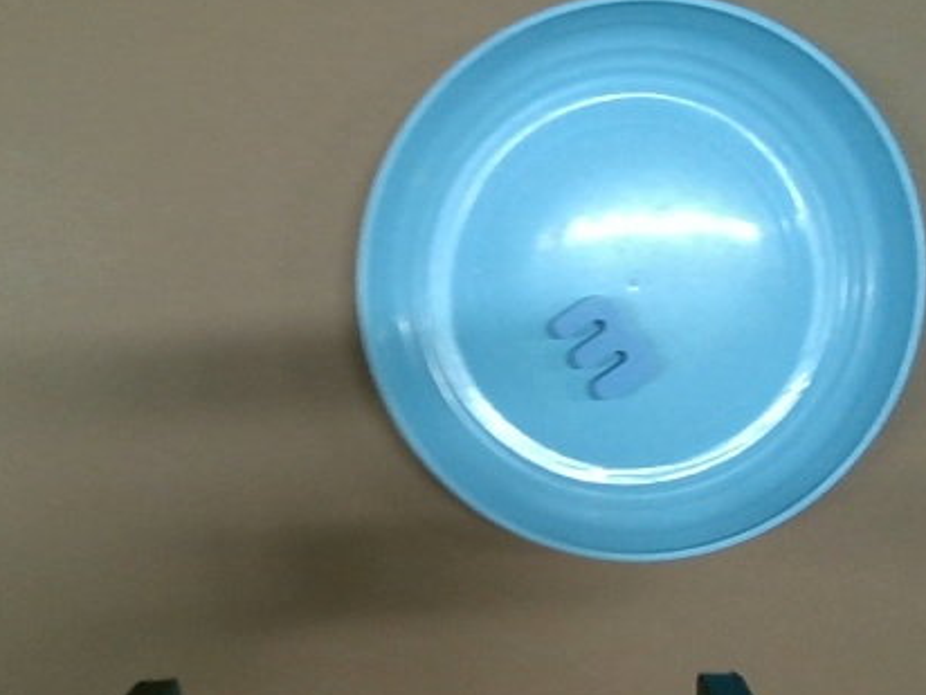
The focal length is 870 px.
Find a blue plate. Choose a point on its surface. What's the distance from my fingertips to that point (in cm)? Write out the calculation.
Where the fingertips would meet: pixel (441, 687), depth ≈ 16.4 cm
Blue plate: pixel (452, 165), depth ≈ 31.3 cm
Forward = object depth − fingertip depth = 31.3 − 16.4 = 14.9 cm
Right of the fingertips ≈ -0.6 cm
Down from the fingertips ≈ -13.3 cm
Distance = √(forward² + right² + down²) = √(14.9² + (-0.6)² + (-13.3)²) = 20.0 cm
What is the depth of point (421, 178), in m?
0.310
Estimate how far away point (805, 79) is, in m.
0.298
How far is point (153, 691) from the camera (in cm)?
14.1
